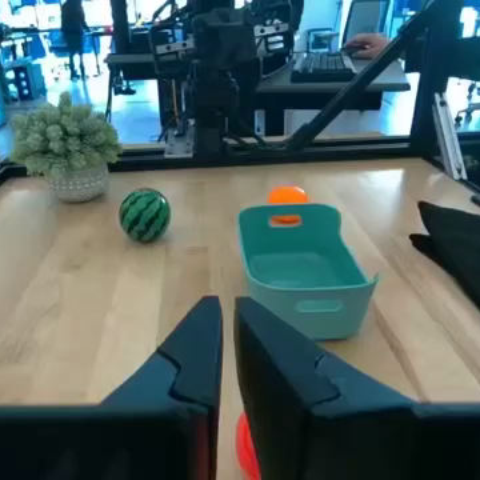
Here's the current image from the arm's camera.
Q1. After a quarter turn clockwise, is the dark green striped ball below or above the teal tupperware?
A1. above

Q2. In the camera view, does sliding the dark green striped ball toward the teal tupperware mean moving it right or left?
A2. right

